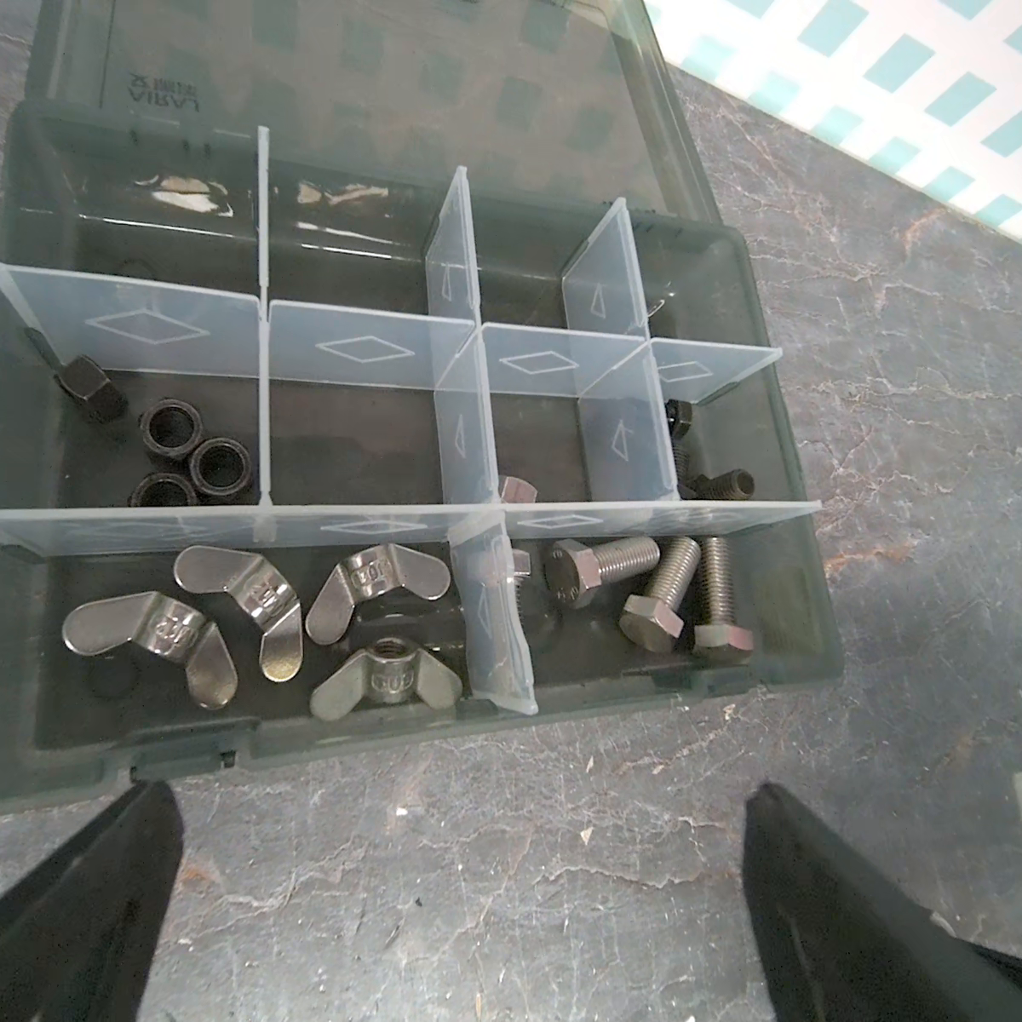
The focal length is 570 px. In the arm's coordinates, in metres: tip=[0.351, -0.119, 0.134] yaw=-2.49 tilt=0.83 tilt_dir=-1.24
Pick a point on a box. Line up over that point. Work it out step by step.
Box: pixel (376, 738)
Spot straight below the gripper: (360, 766)
Error right in the image: about 0.005 m
Error up in the image: about 0.007 m
Image right, in the arm's axes = (cos(yaw), sin(yaw)) = (cos(-2.49), sin(-2.49)) = (-0.795, -0.606)
Image up, in the arm's axes = (-sin(yaw), cos(yaw)) = (0.606, -0.795)
Move = error right * image right + error up * image up = 0.005 * (-0.795, -0.606) + 0.007 * (0.606, -0.795) = (0.000, -0.009) m
New position = tip + move = (0.351, -0.119) + (0.000, -0.009) = (0.351, -0.128) m
Length of the move = sqrt(0.000^2 + (-0.009)^2) = 0.009 m
Lined up before moving (within 0.02 m)? 0.009 < 0.02, so yes
